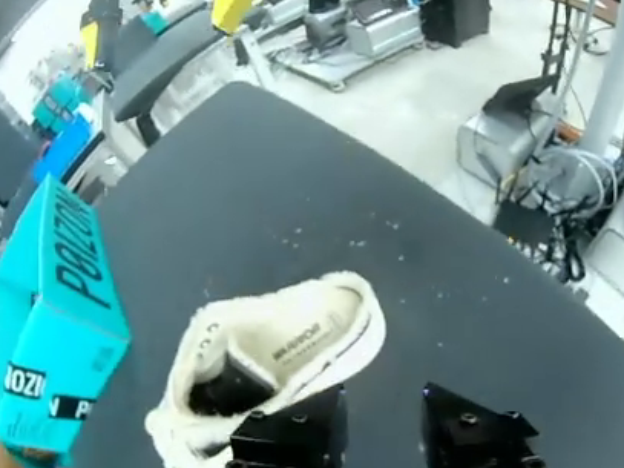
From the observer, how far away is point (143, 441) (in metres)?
0.303

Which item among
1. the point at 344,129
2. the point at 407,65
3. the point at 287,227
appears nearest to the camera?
the point at 287,227

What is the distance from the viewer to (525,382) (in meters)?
0.204

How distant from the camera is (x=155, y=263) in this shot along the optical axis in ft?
1.426

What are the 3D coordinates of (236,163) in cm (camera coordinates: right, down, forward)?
(-11.6, -10.7, 47.7)

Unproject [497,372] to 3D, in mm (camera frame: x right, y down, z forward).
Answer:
(150, 113, 218)

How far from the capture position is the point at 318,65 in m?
1.904

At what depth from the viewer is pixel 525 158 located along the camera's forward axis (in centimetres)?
85.3

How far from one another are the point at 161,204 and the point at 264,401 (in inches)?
15.64

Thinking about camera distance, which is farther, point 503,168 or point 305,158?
point 503,168

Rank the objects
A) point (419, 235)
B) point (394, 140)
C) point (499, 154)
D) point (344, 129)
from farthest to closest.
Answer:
1. point (344, 129)
2. point (394, 140)
3. point (499, 154)
4. point (419, 235)

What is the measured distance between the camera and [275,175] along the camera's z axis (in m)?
0.429

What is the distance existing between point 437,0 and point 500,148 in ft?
4.639

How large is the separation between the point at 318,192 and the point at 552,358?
1.004 ft

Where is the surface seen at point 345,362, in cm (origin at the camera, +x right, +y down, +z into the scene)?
(2.5, 10.2, 24.3)

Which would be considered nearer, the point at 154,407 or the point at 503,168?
the point at 154,407

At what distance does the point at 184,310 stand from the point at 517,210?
1.003 metres

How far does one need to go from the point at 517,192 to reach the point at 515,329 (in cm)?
88.1

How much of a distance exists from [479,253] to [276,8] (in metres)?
3.170

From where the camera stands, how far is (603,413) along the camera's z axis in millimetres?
157

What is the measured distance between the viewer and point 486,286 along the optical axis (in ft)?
0.850

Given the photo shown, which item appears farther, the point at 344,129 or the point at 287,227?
the point at 344,129

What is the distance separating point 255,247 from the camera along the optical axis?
1.232 ft
